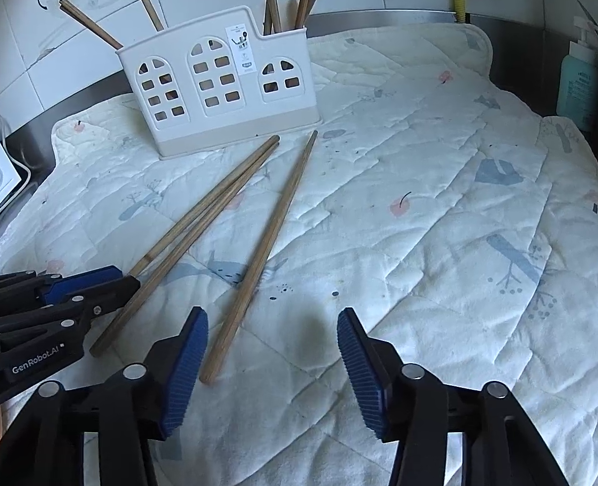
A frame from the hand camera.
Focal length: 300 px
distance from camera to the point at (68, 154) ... 435mm
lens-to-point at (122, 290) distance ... 161mm
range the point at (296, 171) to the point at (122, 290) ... 155mm
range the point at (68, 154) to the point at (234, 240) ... 487mm
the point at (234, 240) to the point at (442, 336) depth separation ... 71mm
